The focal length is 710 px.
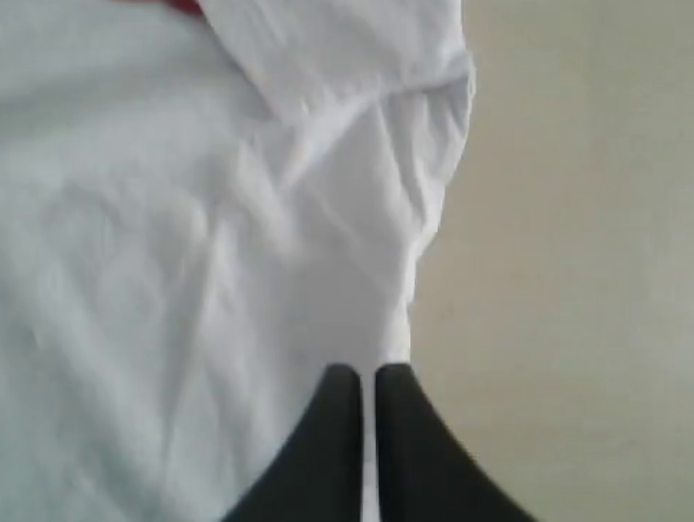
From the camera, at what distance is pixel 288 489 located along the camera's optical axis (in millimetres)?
81

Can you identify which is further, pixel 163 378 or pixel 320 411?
pixel 163 378

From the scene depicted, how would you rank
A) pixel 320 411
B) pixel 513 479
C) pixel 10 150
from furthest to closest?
pixel 513 479, pixel 10 150, pixel 320 411

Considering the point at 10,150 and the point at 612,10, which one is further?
the point at 612,10

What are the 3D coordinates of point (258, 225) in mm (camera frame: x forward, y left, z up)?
(307, 38, 15)

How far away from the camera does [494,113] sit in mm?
349

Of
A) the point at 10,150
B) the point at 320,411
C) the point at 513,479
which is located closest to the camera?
the point at 320,411

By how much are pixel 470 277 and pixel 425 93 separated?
0.301 feet

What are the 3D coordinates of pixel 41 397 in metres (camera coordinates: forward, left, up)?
(0.280, 0.116, -0.051)

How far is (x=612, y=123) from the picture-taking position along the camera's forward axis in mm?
373

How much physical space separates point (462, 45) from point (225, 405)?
20.2cm

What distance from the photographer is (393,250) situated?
330mm

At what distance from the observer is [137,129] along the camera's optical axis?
28.8cm

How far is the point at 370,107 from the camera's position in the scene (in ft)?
1.07

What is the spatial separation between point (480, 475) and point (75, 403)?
0.24 m

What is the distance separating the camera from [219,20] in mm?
297

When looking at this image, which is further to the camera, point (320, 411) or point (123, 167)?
point (123, 167)

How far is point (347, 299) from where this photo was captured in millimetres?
323

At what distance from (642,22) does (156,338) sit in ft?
0.99

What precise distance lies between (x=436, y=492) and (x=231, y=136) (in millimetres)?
242

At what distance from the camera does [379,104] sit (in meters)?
0.33

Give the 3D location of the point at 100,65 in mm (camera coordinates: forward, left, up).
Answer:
(285, 98, 78)

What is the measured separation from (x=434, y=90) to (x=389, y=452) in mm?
267
